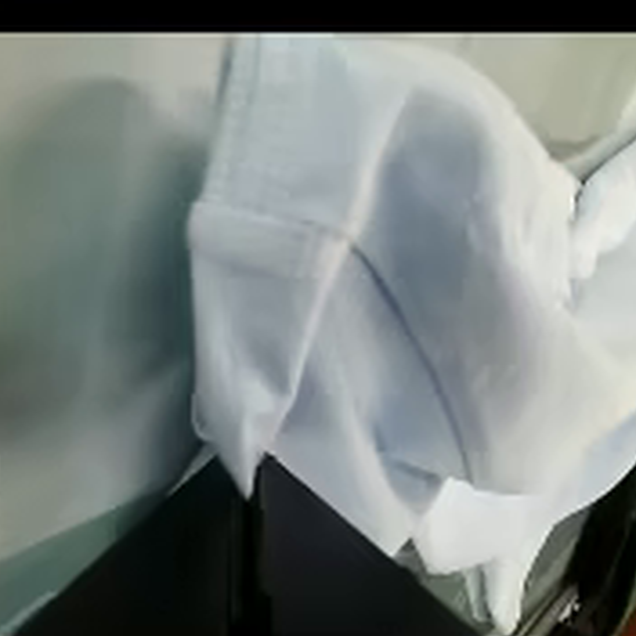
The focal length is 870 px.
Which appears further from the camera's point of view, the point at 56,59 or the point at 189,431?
the point at 189,431

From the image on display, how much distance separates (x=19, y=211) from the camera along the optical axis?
0.138m

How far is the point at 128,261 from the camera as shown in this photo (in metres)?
0.163

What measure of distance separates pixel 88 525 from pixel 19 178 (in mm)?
80

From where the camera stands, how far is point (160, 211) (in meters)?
0.166

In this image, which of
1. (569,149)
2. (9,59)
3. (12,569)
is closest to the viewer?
(9,59)

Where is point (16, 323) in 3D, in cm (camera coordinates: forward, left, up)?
(14.5, 5.1, -0.1)

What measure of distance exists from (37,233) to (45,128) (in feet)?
0.057

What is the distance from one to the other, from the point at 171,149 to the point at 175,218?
14mm

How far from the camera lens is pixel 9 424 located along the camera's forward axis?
152mm

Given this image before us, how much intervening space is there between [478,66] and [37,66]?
0.155 metres

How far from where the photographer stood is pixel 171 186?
166 millimetres

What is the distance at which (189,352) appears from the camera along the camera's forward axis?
0.189 meters

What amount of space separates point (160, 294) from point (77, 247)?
2.6 centimetres

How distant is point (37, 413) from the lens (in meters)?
0.157

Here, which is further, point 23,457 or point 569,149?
point 569,149

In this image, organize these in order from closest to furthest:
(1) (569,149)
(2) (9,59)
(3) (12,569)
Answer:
(2) (9,59) → (3) (12,569) → (1) (569,149)

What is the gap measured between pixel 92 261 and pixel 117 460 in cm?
4.8

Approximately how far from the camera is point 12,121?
0.432 ft

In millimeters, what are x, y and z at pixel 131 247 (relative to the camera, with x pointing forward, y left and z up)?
(162, 35, 13)

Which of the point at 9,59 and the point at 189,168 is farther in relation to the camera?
the point at 189,168

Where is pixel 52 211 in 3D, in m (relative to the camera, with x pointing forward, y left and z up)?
(0.144, 0.044, 0.018)

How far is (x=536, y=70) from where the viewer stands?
0.955ft
